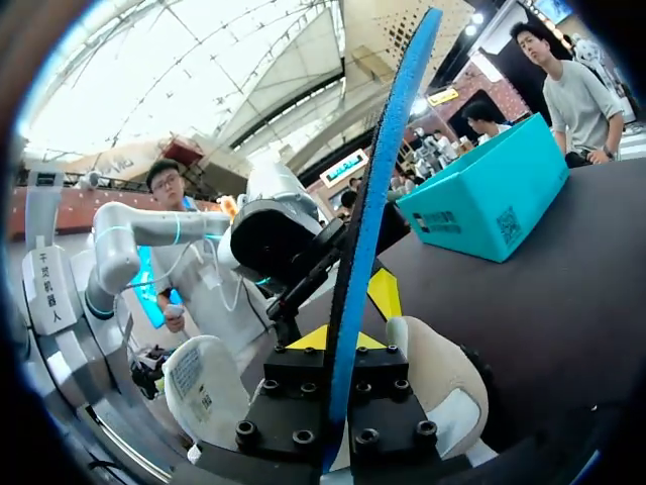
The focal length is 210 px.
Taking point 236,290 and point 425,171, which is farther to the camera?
point 425,171

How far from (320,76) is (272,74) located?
1659 millimetres

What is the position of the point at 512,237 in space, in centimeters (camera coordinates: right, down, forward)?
(25.0, -1.5, 22.7)

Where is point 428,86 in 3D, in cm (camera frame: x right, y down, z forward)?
(269.2, -478.1, 448.0)

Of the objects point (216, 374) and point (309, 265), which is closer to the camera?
point (216, 374)

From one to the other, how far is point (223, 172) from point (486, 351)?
6.990 meters

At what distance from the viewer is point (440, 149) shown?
11.636 ft

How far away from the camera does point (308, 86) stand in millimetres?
4984

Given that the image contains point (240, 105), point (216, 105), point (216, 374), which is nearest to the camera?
point (216, 374)

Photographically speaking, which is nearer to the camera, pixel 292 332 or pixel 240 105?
pixel 292 332

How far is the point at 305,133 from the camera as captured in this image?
21.272 feet

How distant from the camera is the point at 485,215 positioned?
229mm

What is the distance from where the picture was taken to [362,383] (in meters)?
0.068

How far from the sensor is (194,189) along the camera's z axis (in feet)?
16.795

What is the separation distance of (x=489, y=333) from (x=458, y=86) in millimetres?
7019

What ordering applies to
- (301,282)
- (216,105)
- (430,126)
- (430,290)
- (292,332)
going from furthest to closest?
(430,126)
(216,105)
(430,290)
(301,282)
(292,332)

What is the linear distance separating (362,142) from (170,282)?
24.331 ft

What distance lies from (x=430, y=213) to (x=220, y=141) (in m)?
6.633

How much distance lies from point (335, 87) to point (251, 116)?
2.824 meters

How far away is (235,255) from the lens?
0.184 m

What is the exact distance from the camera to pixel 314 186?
7.302 meters

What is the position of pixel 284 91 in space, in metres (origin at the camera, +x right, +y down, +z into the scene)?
(-1.526, -4.523, 4.761)

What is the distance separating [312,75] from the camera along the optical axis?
4.695m
